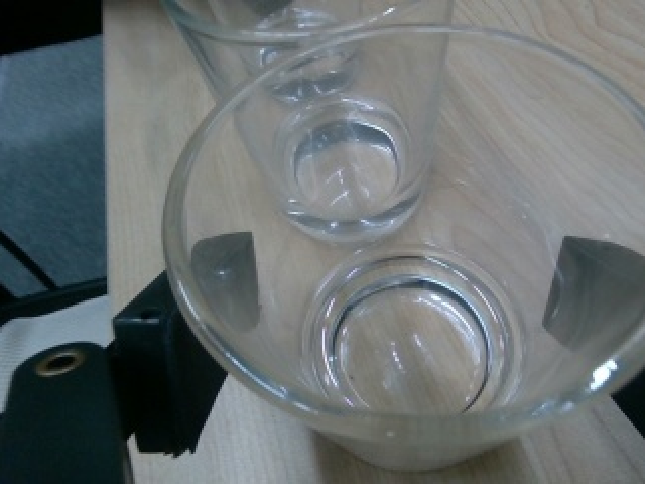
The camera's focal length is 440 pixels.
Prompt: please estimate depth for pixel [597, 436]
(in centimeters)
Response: 11.1 centimeters.

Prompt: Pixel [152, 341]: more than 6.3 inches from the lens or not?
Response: No.

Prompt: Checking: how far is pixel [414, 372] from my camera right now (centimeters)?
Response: 12.8 centimeters.

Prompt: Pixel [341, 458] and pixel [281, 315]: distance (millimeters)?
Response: 43 millimeters.

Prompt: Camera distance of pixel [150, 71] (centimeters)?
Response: 23.6 centimeters.

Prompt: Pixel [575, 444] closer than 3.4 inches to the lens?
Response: No.

